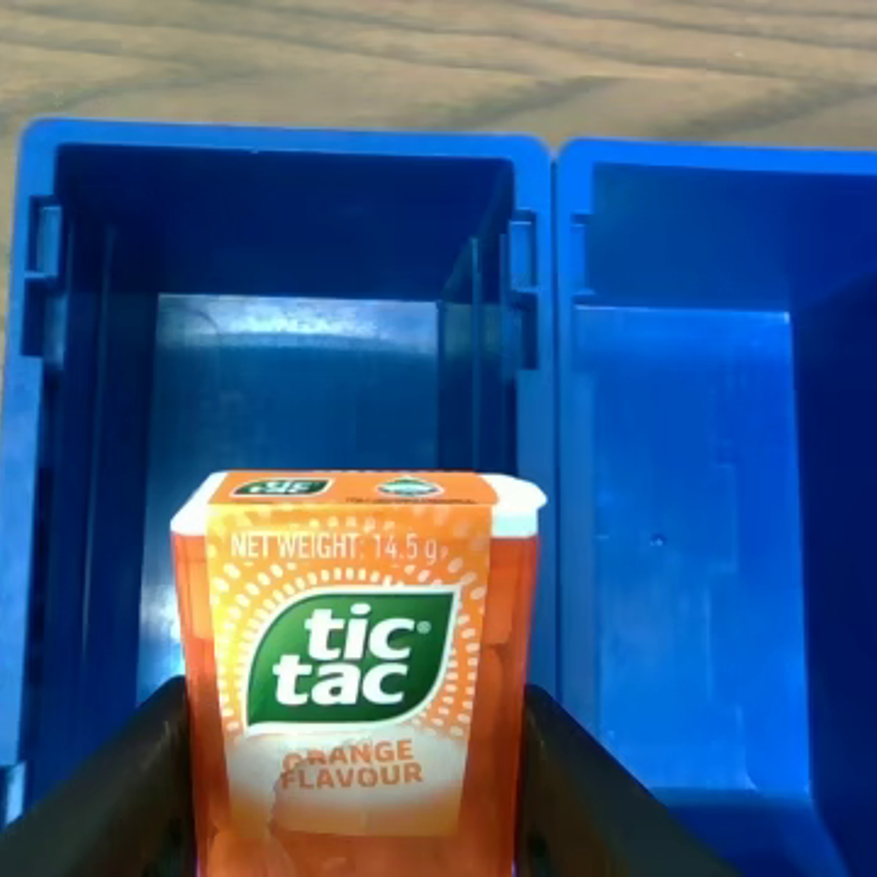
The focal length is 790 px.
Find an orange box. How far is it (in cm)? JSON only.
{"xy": [352, 571], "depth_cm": 7.7}
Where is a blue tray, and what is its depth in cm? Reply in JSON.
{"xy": [802, 388], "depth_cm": 21.9}
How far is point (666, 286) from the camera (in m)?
0.21
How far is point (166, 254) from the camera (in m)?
0.19
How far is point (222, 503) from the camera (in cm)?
7.7
